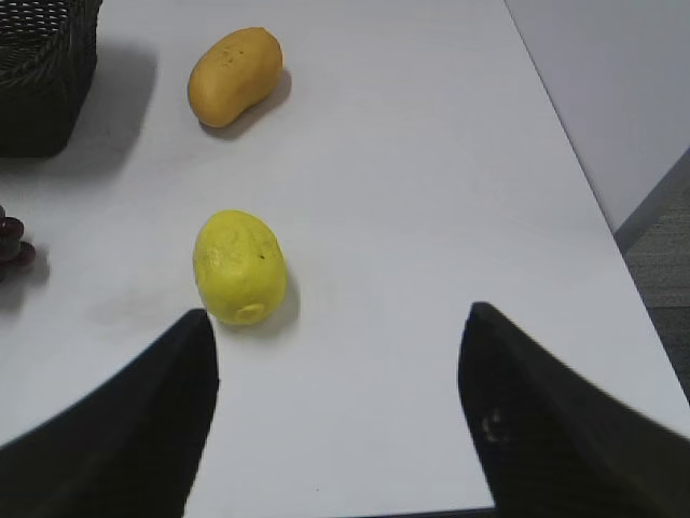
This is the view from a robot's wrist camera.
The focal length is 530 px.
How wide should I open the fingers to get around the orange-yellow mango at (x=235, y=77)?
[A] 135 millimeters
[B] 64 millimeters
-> B
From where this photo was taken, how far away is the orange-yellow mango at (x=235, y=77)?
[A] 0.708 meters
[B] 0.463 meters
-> B
